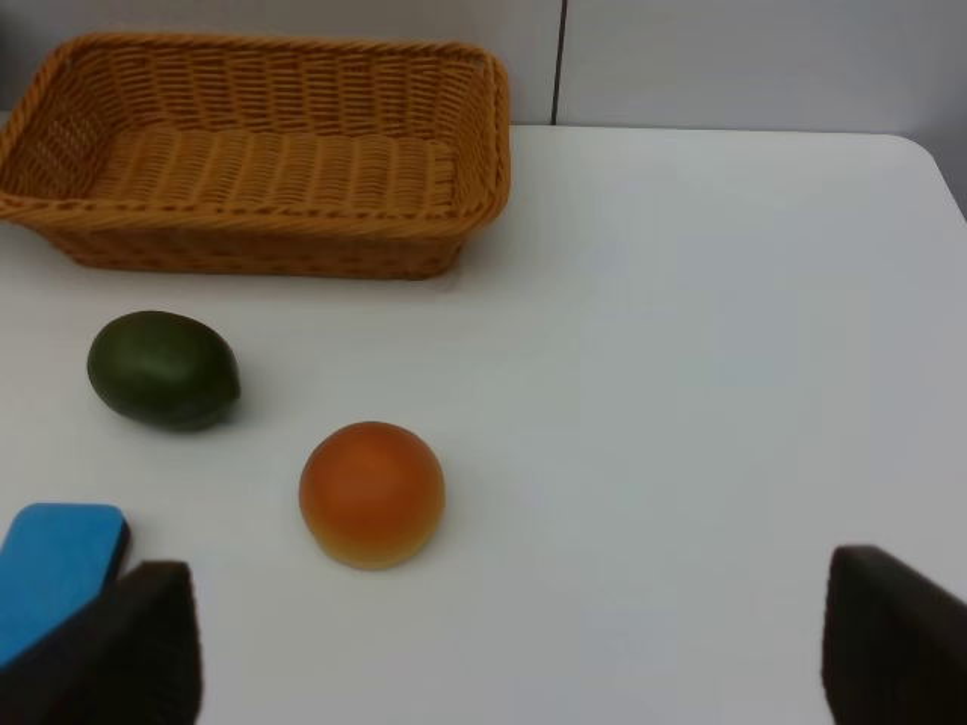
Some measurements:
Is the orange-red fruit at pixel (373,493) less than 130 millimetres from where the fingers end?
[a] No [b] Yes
[a]
